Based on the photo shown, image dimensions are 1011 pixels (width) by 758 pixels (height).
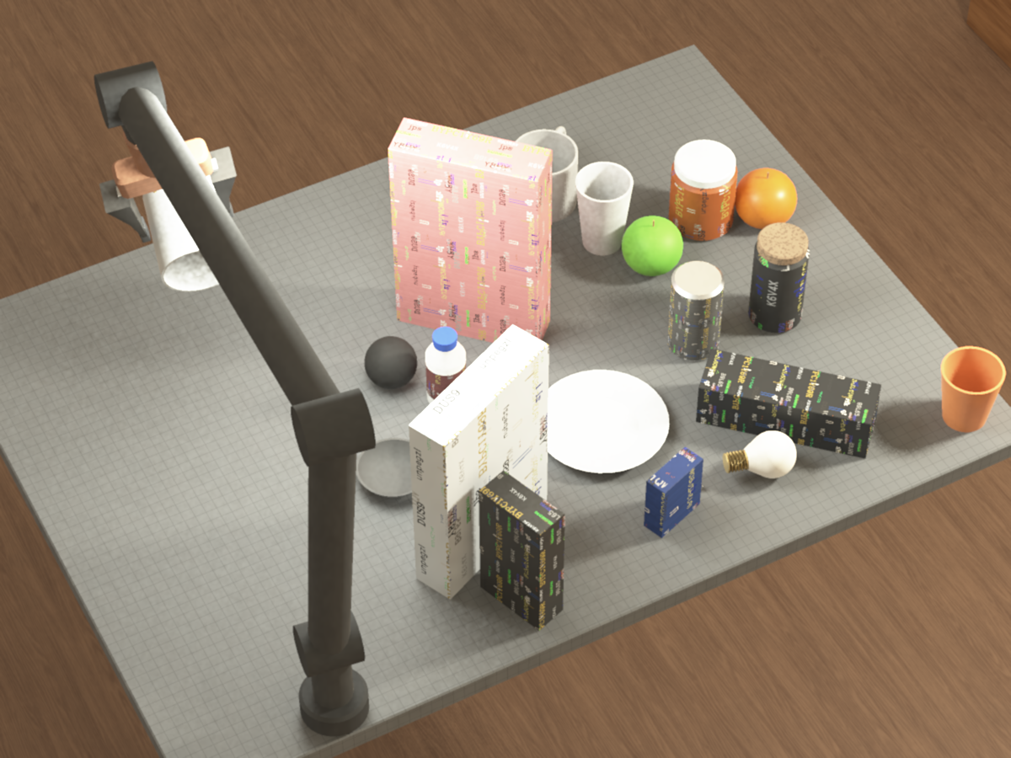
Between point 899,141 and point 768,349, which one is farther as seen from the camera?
point 899,141

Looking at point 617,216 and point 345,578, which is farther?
point 617,216

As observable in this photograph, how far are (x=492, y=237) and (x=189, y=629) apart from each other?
1.971ft

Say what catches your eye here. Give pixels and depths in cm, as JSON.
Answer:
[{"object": "plate", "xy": [605, 421], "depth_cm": 324.1}]

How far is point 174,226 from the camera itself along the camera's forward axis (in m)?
3.06

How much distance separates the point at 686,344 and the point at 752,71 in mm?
1792

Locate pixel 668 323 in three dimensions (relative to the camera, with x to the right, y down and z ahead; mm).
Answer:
(206, -70, 3302)

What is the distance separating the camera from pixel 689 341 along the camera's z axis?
3.28m

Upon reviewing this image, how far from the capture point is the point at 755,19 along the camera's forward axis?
507.4cm

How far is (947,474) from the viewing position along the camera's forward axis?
3.19 m

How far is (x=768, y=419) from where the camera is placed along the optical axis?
126.01 inches

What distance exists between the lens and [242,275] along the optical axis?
2.57 m

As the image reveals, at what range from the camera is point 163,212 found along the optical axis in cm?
307.1

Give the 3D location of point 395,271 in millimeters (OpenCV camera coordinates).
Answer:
(-138, -135, 3290)

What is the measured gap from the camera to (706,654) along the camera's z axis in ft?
13.40

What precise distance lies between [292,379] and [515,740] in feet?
5.33

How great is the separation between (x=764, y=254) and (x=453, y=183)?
0.41 meters

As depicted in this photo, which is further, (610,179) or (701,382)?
(610,179)
